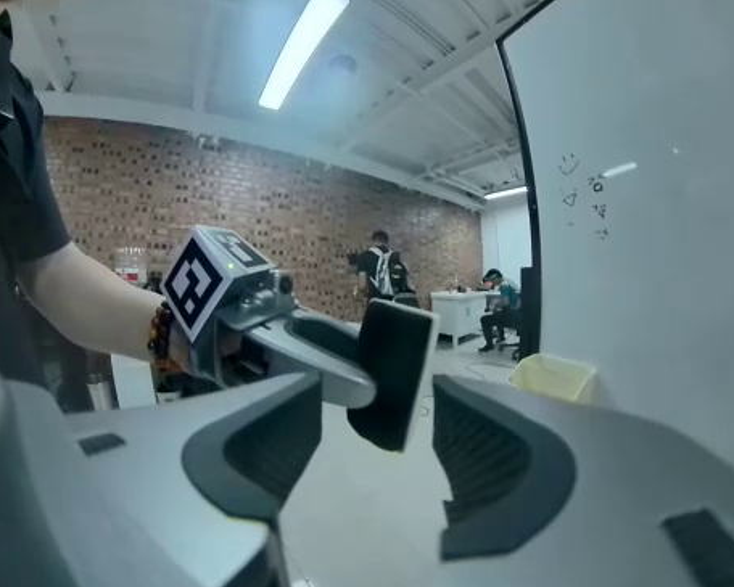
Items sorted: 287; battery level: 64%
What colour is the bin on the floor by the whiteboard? The bin is pale yellow.
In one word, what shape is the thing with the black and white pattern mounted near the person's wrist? Cube
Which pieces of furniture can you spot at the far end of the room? A white desk and a chair
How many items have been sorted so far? So far, 287 items have been sorted.
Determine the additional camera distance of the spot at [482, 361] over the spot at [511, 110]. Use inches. 35.4 inches
